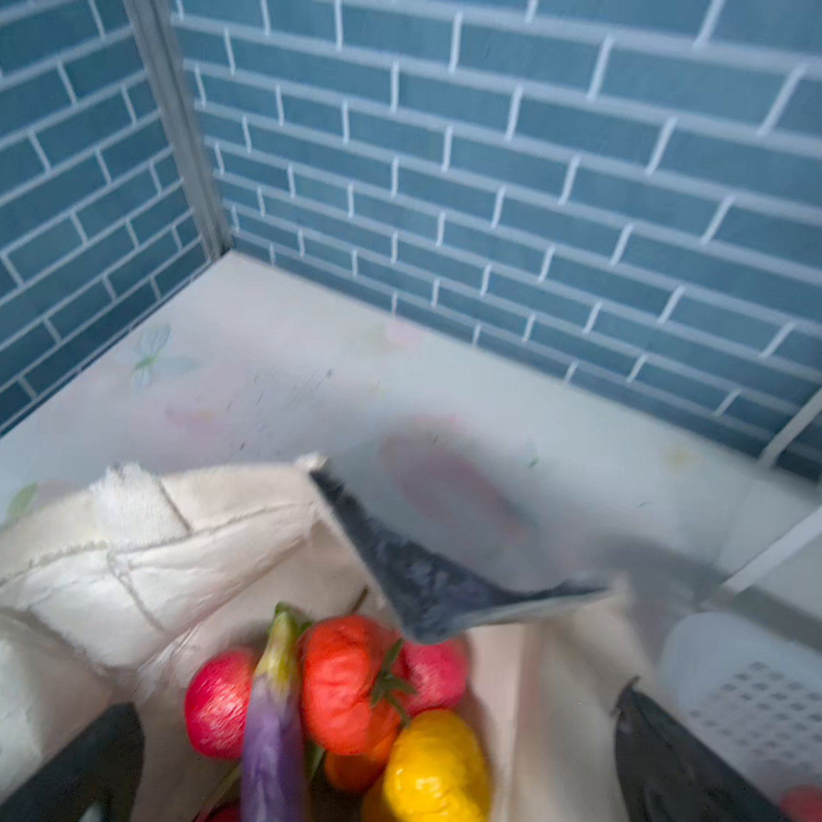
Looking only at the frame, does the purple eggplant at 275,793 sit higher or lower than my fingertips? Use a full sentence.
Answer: In the frame, the purple eggplant at 275,793 appears lower than the fingertips.
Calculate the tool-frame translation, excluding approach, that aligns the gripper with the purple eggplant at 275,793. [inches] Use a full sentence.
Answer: To line the gripper up with the purple eggplant at 275,793 in its own frame, it should move 1.7 in left and 5.8 in down.
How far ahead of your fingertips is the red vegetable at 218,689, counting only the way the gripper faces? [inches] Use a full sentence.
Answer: The forward distance from the fingertips along the approach axis to the red vegetable at 218,689 is 4.9 in.
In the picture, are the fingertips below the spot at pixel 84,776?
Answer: No.
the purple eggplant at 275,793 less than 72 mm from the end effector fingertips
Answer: No.
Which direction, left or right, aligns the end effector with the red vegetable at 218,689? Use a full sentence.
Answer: Relative to my fingers, the red vegetable at 218,689 is on my left.
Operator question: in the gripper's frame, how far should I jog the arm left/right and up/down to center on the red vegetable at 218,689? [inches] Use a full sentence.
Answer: The in-plane displacement from the gripper axis to the red vegetable at 218,689 amounts to 3.3 in left and 5.8 in down.
